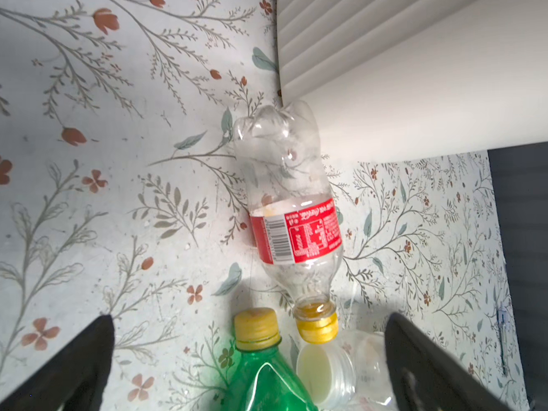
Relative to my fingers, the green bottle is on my right.
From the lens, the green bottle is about 0.17 meters away.
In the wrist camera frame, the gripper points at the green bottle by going down.
